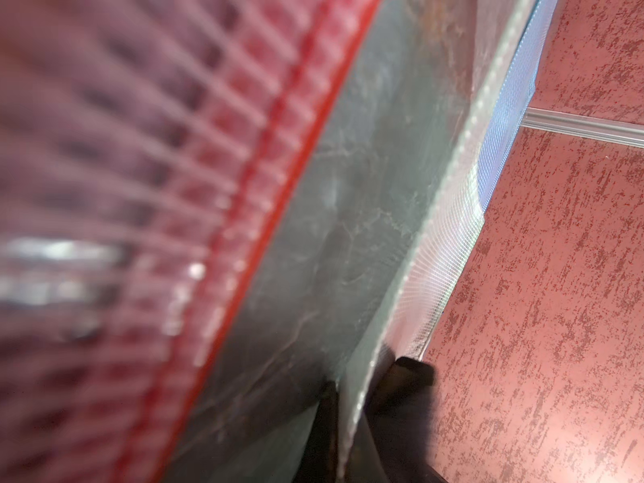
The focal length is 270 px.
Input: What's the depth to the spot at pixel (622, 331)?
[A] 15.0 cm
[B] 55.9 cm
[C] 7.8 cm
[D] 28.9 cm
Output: B
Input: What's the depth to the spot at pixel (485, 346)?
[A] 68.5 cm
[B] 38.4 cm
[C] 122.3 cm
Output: A
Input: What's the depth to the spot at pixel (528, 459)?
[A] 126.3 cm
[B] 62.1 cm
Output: B
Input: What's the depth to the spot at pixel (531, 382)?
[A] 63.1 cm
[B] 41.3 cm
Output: A
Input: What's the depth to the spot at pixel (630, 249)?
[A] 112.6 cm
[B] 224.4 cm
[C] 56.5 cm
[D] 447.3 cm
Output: C
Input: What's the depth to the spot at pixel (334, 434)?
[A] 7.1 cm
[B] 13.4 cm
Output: A
